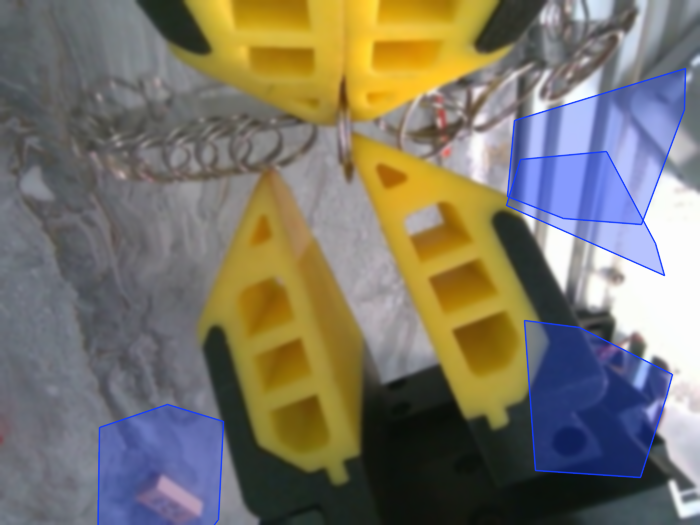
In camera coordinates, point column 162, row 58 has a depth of 9 in.
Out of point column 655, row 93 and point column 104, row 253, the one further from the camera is point column 104, row 253.
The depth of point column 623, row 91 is 10 in.
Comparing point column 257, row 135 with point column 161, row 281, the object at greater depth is point column 161, row 281.
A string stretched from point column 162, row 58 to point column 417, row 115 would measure 6 in.
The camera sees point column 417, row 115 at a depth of 10 in.
